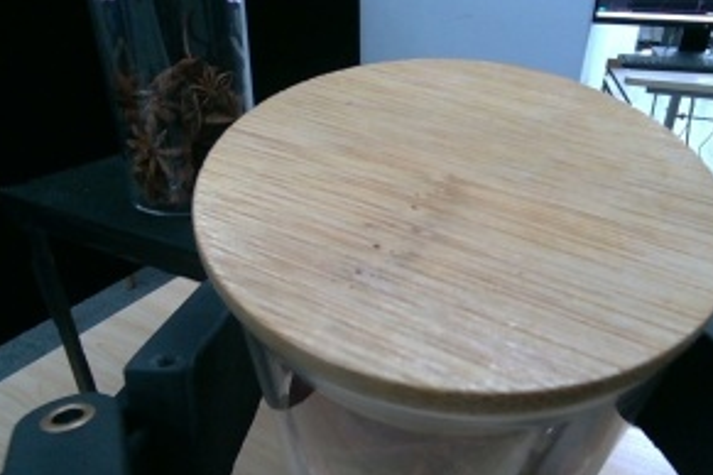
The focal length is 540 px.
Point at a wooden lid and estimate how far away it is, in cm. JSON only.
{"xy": [469, 238], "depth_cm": 6.4}
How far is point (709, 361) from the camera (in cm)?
7.6
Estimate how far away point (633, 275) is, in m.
0.061
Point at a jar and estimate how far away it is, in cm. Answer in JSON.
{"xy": [167, 20], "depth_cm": 21.7}
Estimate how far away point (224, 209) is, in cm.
6.7
